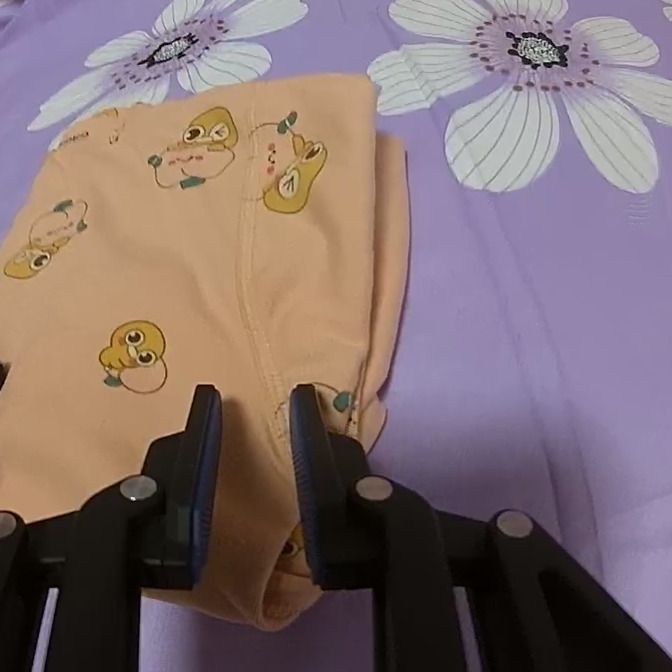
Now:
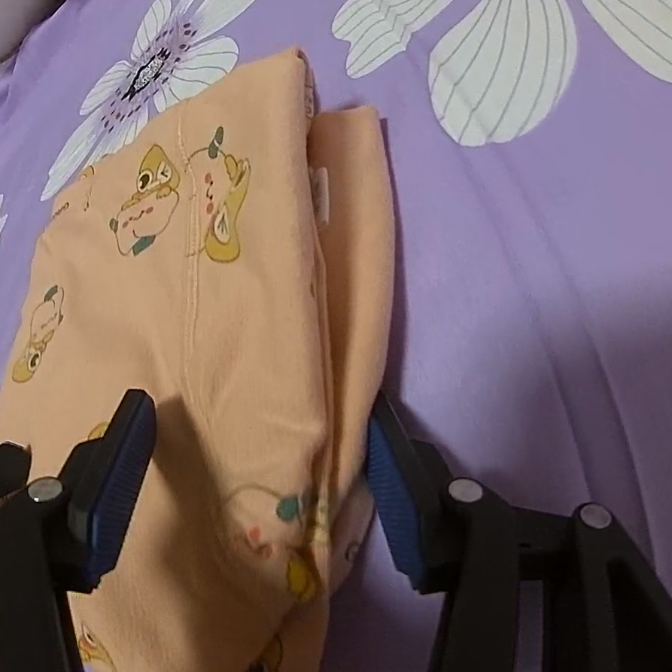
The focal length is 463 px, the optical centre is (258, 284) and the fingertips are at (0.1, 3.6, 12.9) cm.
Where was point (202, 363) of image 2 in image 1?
[259, 285]
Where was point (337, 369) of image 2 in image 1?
[373, 312]
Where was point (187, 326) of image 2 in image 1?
[243, 254]
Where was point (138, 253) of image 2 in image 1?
[185, 188]
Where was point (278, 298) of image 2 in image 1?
[344, 249]
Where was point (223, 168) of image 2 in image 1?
[289, 143]
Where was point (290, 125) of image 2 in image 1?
[367, 128]
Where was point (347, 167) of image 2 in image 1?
[382, 175]
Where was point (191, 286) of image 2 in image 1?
[247, 224]
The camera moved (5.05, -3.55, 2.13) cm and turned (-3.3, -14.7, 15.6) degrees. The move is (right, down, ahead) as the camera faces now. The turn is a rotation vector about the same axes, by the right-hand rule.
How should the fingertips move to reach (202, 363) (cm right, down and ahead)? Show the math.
Match in image 1: (259, 285)
Lens distortion: small
With the camera's turn undone = (259, 285) rotated by (3.3, 14.7, -15.6) degrees = (376, 241)
Shift in x = 376 - 202 = 174 px
Pixels from centre = 376 - 258 = 118 px
Depth = (focal length × move right - pixels from centre × move ahead) / shift = (463 × 5.05 - 118 × 2.13) / 174 = (2338.15 - 251.34) / 174 = 2086.81 / 174 = 12.0 cm
Right of the camera = (x - centre x) × depth / focal length = (202 - 258) × 12.0 / 463 = -1.5 cm
Down from the camera = (y - centre y) × depth / focal length = (363 - 284) × 12.0 / 463 = 2.0 cm
Offset = (right, down, depth) - fingertips = (-1.5, 2.0, 12.0) - (0.1, 3.6, 12.9) = (-1.6, -1.6, -0.9) cm
Between the fingers? maybe
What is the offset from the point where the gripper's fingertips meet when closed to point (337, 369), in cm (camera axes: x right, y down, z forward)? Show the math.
Match in image 1: (373, 312)
Lens distortion: small
With the camera's turn undone = (373, 312) rotated by (3.3, 14.7, -15.6) degrees = (509, 234)
Shift in x = 509 - 337 = 172 px
Pixels from centre = 509 - 258 = 251 px
Depth = (focal length × move right - pixels from centre × move ahead) / shift = (463 × 5.05 - 251 × 2.13) / 172 = (2338.15 - 534.63) / 172 = 1803.52 / 172 = 10.5 cm
Right of the camera = (x - centre x) × depth / focal length = (337 - 258) × 10.5 / 463 = 1.8 cm
Down from the camera = (y - centre y) × depth / focal length = (369 - 284) × 10.5 / 463 = 1.9 cm
Offset = (right, down, depth) - fingertips = (1.8, 1.9, 10.5) - (0.1, 3.6, 12.9) = (1.7, -1.7, -2.4) cm
Between the fingers? no
